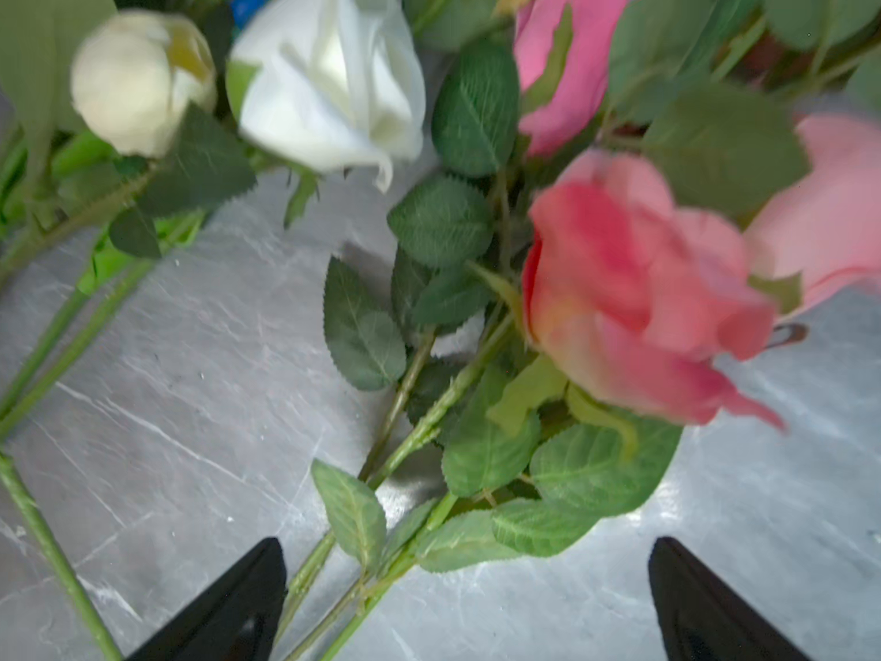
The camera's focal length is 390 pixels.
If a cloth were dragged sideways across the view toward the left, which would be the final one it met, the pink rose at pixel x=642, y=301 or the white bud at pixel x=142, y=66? The white bud.
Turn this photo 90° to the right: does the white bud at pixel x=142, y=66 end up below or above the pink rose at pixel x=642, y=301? Above.
